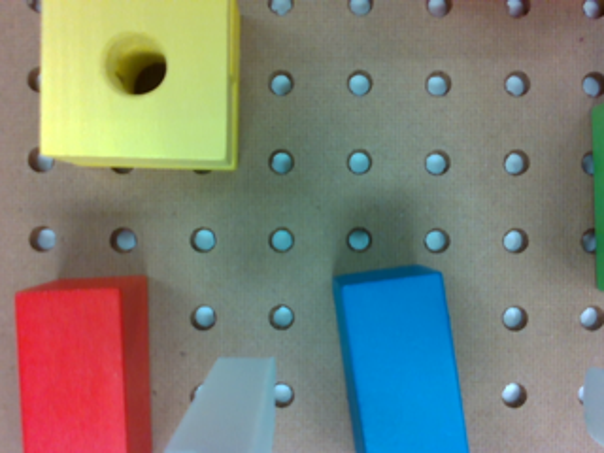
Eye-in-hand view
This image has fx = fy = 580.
From the viewpoint of this photo, the surface at (316, 89) is nineteen centimetres away.
Seen from the camera, the surface at (538, 310) lies at a depth of nineteen centimetres.
distance from the surface at (329, 170) to the surface at (316, 89) is roughly three centimetres
Along the camera's viewing axis, the surface at (329, 170) is nineteen centimetres out.
Looking through the camera, the surface at (444, 78) is about nineteen centimetres away.
Relative to the camera, the surface at (335, 63) sits at a depth of nineteen centimetres.
Along the camera's viewing axis, the surface at (506, 180) is nineteen centimetres out.
The camera's distance to the surface at (319, 289) comes out to nineteen centimetres.
